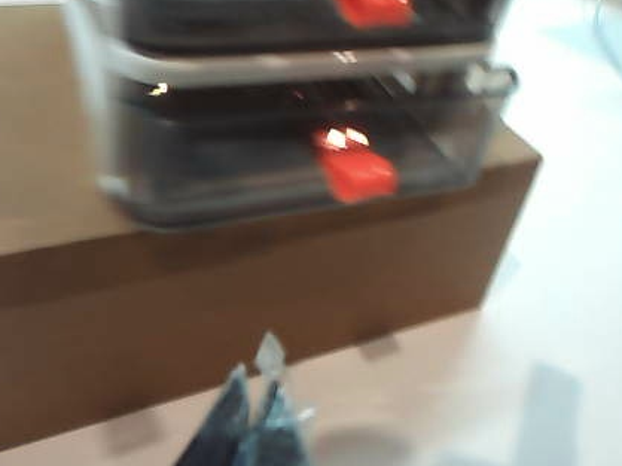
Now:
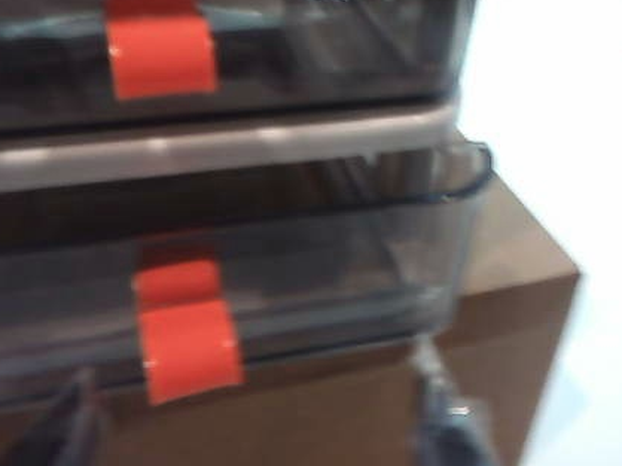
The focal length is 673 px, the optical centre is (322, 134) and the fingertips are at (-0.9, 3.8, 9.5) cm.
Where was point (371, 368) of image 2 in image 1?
[416, 216]
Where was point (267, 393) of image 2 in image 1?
[354, 230]
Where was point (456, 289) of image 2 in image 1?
[478, 163]
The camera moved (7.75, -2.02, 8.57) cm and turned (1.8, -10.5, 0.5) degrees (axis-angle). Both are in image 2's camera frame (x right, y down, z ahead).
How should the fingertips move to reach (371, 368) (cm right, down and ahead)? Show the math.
In image 1: (416, 216)
Lens distortion: small
Corrected for the turn = (416, 216) rotated by (-1.8, 10.5, -0.5) degrees = (548, 240)
Disparity in x = 548 - 371 = 177 px
Pixels from centre = 548 - 322 = 226 px
Depth = (focal length * move right - pixels from centre * move ahead) / disparity = (673 * 7.75 - 226 * 8.57) / 177 = (5215.75 - 1936.82) / 177 = 3278.93 / 177 = 18.5 cm
Right of the camera = (x - centre x) * depth / focal length = (371 - 322) * 18.5 / 673 = 1.3 cm
Down from the camera = (y - centre y) * depth / focal length = (368 - 134) * 18.5 / 673 = 6.4 cm
Offset = (right, down, depth) - fingertips = (1.3, 6.4, 18.5) - (-0.9, 3.8, 9.5) = (2.2, 2.6, 9.0) cm
If I closed now, would that point be between the fingertips? no
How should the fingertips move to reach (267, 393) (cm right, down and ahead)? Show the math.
In image 1: (354, 230)
Lens distortion: small
Corrected for the turn = (354, 230) rotated by (-1.8, 10.5, -0.5) degrees = (482, 254)
Disparity in x = 482 - 267 = 215 px
Pixels from centre = 482 - 322 = 160 px
Depth = (focal length * move right - pixels from centre * move ahead) / disparity = (673 * 7.75 - 160 * 8.57) / 215 = (5215.75 - 1371.2) / 215 = 3844.55 / 215 = 17.9 cm
Right of the camera = (x - centre x) * depth / focal length = (267 - 322) * 17.9 / 673 = -1.5 cm
Down from the camera = (y - centre y) * depth / focal length = (393 - 134) * 17.9 / 673 = 6.9 cm
Offset = (right, down, depth) - fingertips = (-1.5, 6.9, 17.9) - (-0.9, 3.8, 9.5) = (-0.6, 3.1, 8.4) cm
If I closed now, would that point be between the fingertips? no
